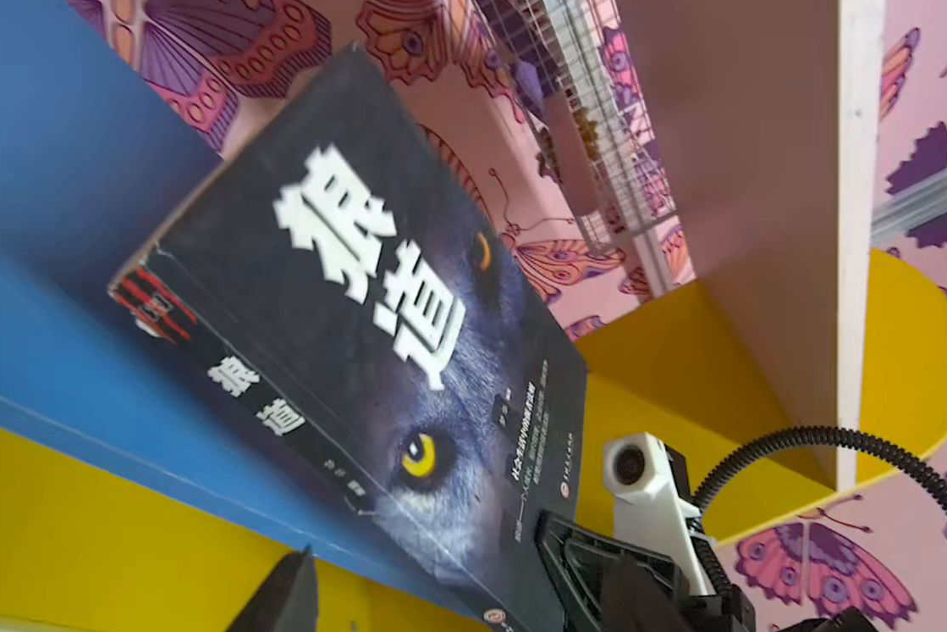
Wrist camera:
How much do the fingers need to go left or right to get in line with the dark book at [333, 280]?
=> Left by 36 mm
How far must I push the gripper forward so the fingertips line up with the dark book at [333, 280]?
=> About 92 mm
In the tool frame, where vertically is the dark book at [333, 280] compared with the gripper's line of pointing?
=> Up by 6 mm
